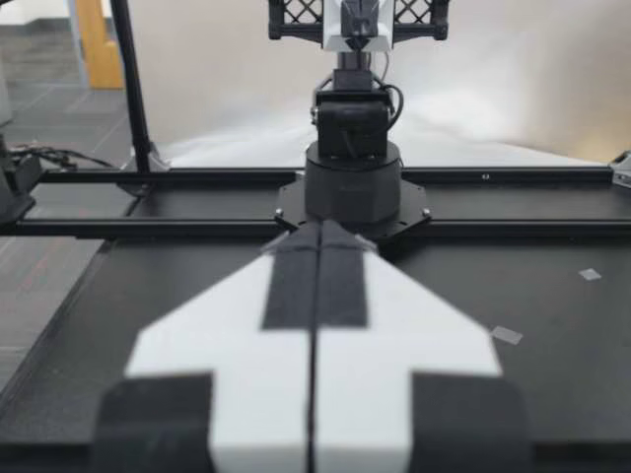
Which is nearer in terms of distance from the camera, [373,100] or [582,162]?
[373,100]

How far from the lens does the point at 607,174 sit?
95.1cm

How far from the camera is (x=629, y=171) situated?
3.042 feet

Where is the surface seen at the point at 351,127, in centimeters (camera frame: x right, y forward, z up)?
(4.3, 70.3, 13.2)

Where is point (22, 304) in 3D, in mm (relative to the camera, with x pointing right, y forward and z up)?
(-847, 1829, -171)

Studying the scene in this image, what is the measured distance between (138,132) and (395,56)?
16.72 inches

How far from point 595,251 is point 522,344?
235 mm

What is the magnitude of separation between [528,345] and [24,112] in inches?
131.19

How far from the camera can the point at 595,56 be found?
95.7 cm

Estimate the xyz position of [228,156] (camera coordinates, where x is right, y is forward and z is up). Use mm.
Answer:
(-141, 1047, 149)

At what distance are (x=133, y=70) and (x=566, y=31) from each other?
653 millimetres

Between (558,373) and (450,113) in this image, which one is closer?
(558,373)

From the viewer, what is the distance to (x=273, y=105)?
3.353ft

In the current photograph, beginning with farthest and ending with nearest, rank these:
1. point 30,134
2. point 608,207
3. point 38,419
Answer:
point 30,134
point 608,207
point 38,419

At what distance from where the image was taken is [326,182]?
2.446ft

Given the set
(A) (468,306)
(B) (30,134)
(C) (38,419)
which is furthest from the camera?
(B) (30,134)

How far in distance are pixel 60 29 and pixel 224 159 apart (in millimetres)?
4189

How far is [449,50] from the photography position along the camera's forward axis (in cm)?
98.8

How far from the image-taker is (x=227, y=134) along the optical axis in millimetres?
1048

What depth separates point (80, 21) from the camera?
352.8 centimetres

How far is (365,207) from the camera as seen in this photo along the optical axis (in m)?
0.756

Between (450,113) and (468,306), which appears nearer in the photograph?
(468,306)

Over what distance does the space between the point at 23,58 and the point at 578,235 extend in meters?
4.580
